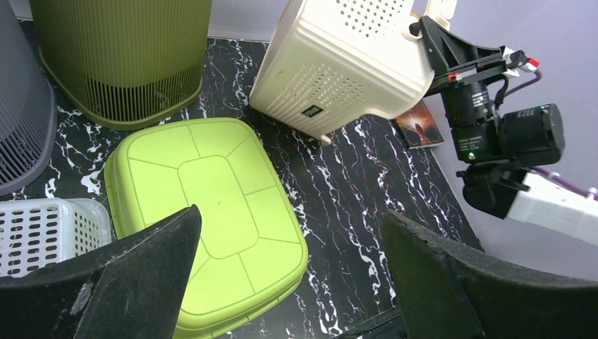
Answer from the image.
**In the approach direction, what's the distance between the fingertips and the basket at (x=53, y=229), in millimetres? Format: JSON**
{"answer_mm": 93}

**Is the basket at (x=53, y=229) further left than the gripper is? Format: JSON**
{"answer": true}

